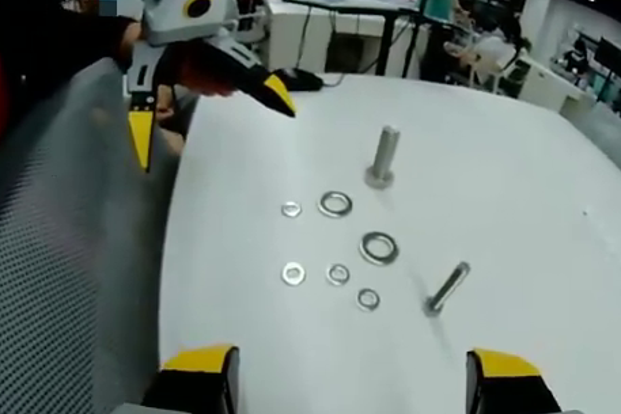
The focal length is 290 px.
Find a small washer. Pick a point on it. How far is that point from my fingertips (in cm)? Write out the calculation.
Where the fingertips would meet: at (349, 359), depth ≈ 12.5 cm
Small washer: at (334, 204), depth ≈ 28.7 cm
Ahead = object depth − fingertip depth = 28.7 − 12.5 = 16.2 cm
Right of the fingertips ≈ -1.0 cm
Down from the fingertips ≈ -8.5 cm
Straight-line distance = √(ahead² + right² + down²) = √(16.2² + (-1.0)² + (-8.5)²) = 18.3 cm
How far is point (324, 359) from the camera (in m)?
0.18
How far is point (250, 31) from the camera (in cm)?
256.6
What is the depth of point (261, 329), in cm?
19.2
